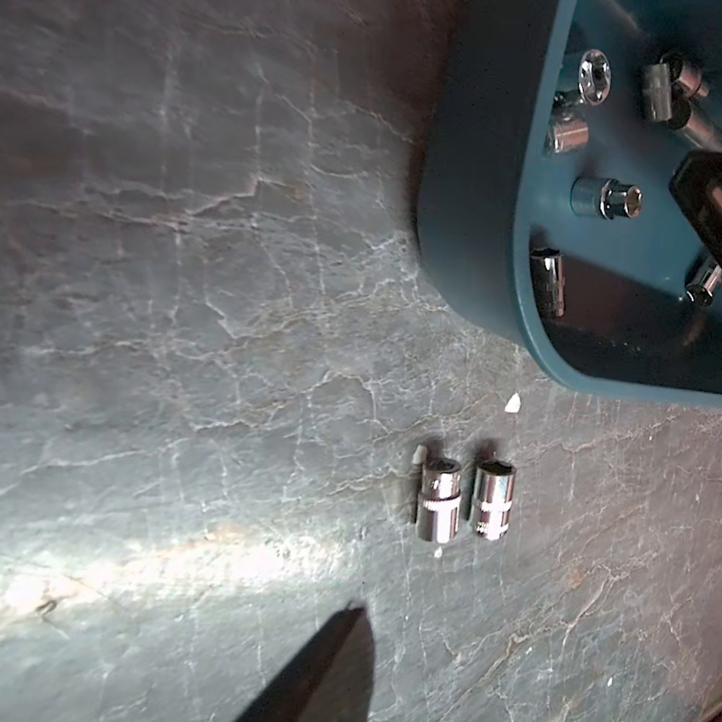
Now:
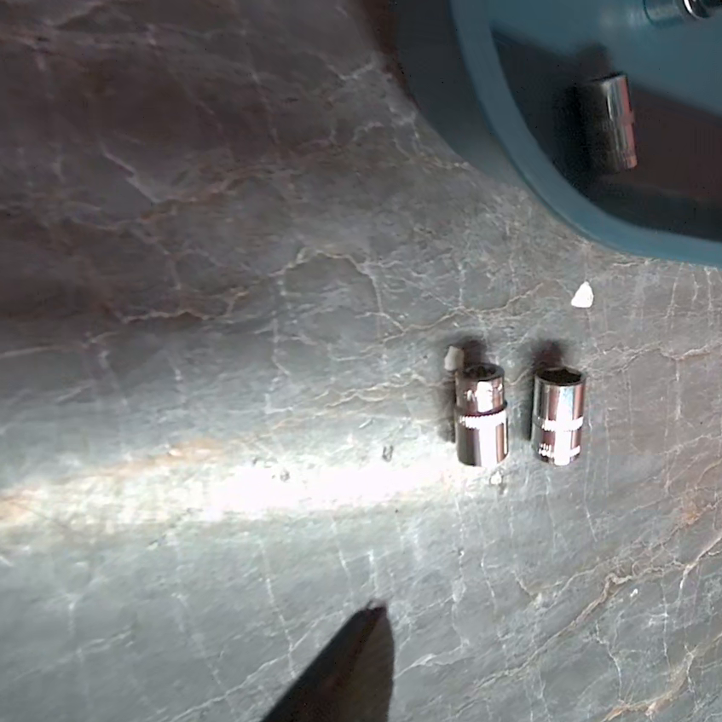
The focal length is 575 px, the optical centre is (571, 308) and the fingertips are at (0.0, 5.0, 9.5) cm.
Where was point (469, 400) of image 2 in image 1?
[434, 488]
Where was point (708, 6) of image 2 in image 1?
[616, 214]
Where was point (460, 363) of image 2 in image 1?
[424, 458]
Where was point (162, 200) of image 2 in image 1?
[239, 337]
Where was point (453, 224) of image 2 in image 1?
[432, 351]
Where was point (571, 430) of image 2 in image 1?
[502, 511]
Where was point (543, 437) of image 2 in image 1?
[480, 517]
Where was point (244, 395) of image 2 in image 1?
[268, 487]
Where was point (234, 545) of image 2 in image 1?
[240, 616]
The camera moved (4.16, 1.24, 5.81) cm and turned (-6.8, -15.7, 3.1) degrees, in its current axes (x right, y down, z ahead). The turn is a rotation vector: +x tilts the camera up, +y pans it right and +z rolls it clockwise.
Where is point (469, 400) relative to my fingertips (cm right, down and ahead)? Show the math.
In image 1: (434, 488)
Lens distortion: small
Without the rotation = (434, 488) rotated by (6.8, 15.7, -3.1) degrees = (603, 414)
Disparity in x = 603 − 469 = 134 px
Pixels from centre = 603 − 571 = 32 px
Depth = (focal length × move right − pixels from centre × move ahead) ÷ disparity = (575 × 4.16 − 32 × 5.81) ÷ 134 = (2392 − 185.92) ÷ 134 = 2206.08 ÷ 134 = 16.5 cm
Right of the camera = (x − centre x) × depth ÷ focal length = (469 − 571) × 16.5 ÷ 575 = -2.9 cm
Down from the camera = (y − centre y) × depth ÷ focal length = (400 − 308) × 16.5 ÷ 575 = 2.6 cm
From the fingertips = (right, down, depth) − fingertips = (-2.9, 2.6, 16.5) − (0.0, 5.0, 9.5) = (-2.9, -2.4, 7.0) cm
Between the fingers? no
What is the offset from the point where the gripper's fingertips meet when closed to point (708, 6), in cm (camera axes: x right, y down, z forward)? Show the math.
In image 1: (616, 214)
Lens distortion: small, but non-square pixels can throw off triangulation
Depth by eye ≈ 16.5 cm
Right of the camera ≈ 3.9 cm
Down from the camera ≈ -8.1 cm
From the fingertips = (right, down, depth) − fingertips = (3.9, -8.1, 16.5) − (0.0, 5.0, 9.5) = (3.9, -13.1, 7.0) cm
Between the fingers? no
